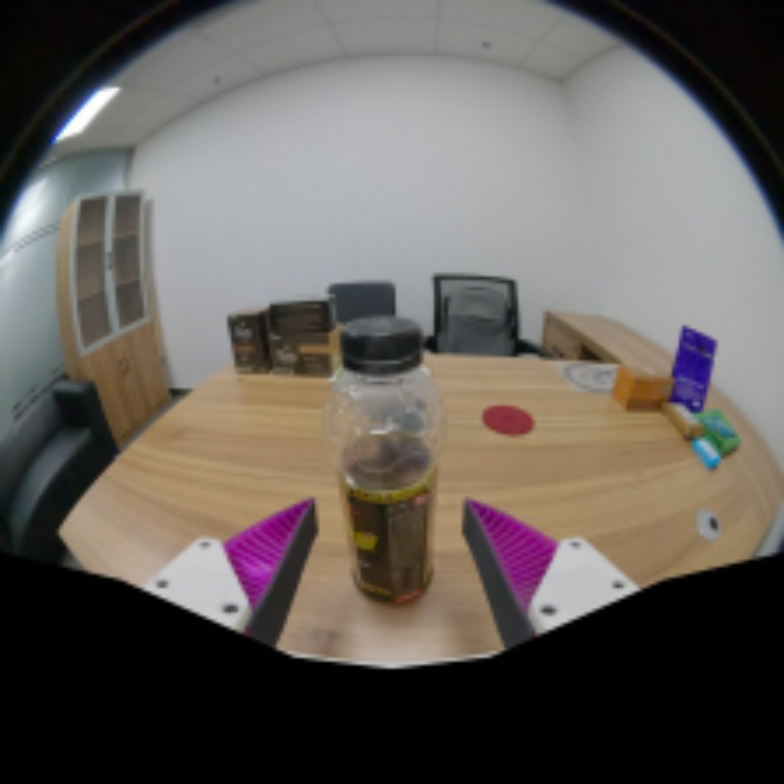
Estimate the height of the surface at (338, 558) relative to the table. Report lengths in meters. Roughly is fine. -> 0.00
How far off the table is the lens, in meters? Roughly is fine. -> 0.26
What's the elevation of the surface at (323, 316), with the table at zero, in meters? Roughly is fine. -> 0.13
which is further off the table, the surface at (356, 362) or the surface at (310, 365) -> surface at (356, 362)
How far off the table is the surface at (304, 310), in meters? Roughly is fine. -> 0.15
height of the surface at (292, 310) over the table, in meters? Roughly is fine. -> 0.15
